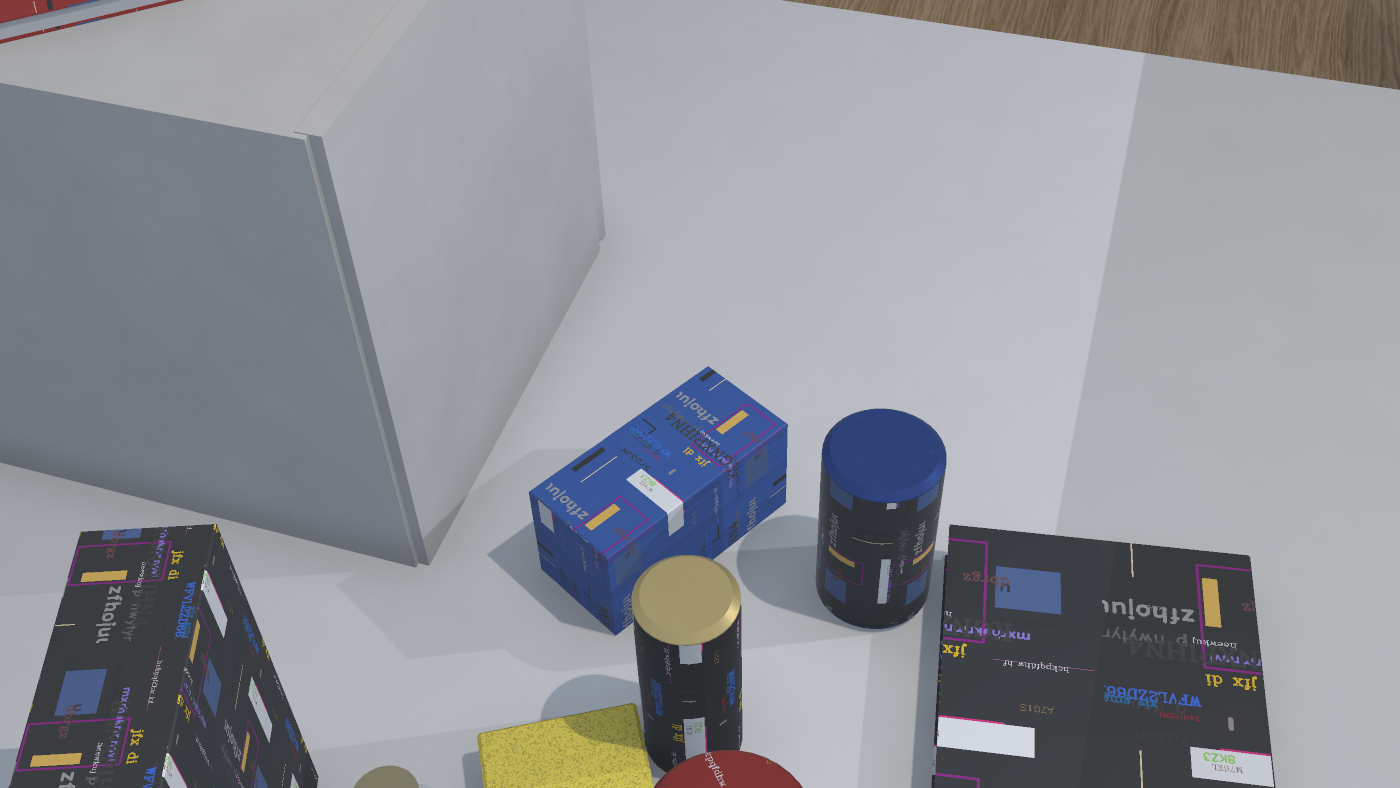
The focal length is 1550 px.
> How far is the can @ column 878, row 516 from me, looking through this camera? No need to be exact.
~810 millimetres
> Give the depth of the box @ column 660, row 493 relative to the camera. No need to be exact.
~866 millimetres
> Estimate how far from the lens the spot at column 720, row 495 is. No need to be exact.
~889 millimetres
> Not the pixel distance, the real one: how far is the can @ column 878, row 516 from the box @ column 660, row 493? No need to be exact.
~129 millimetres
> What's the 3D distance the spot at column 271, row 555 to the spot at column 1366, row 612? No need to be exact.
~643 millimetres
> Please report the distance between the lens and the spot at column 609, row 418. No need to be exact.
~1006 millimetres
